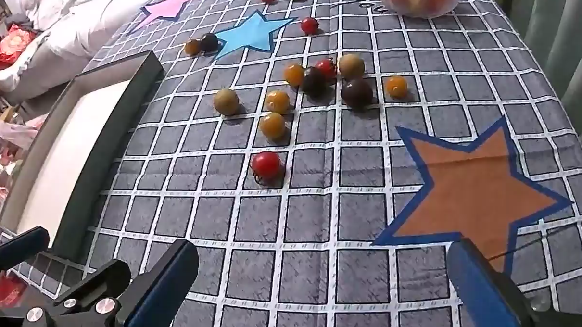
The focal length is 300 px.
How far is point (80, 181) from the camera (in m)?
0.22
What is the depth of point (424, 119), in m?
0.25
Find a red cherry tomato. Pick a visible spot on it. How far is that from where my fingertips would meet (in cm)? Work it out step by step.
Where the fingertips would meet: at (324, 239), depth ≈ 12.9 cm
Red cherry tomato: at (265, 164), depth ≈ 22.4 cm
Ahead = object depth - fingertip depth = 22.4 - 12.9 = 9.5 cm
Right of the fingertips ≈ -4.4 cm
Down from the fingertips ≈ -3.2 cm
Straight-line distance = √(ahead² + right² + down²) = √(9.5² + (-4.4)² + (-3.2)²) = 10.9 cm
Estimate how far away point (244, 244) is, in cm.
20.5
